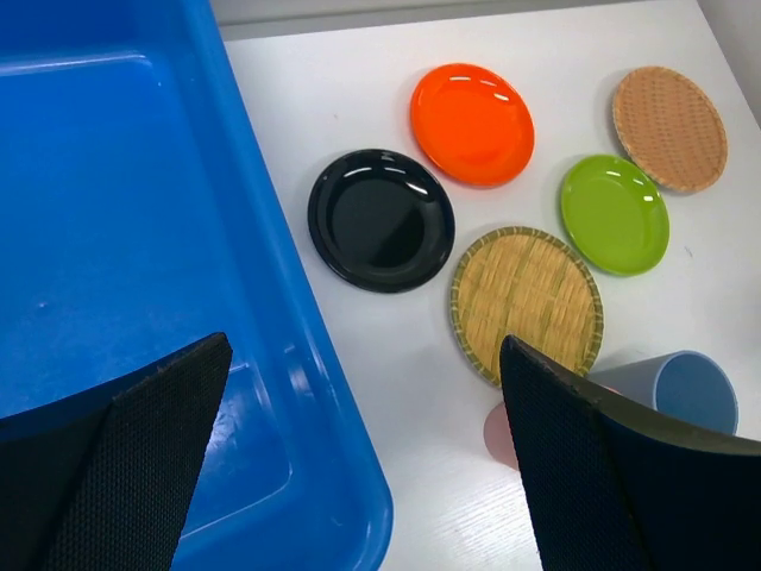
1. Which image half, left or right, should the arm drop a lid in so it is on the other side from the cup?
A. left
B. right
A
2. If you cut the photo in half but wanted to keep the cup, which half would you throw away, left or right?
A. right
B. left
B
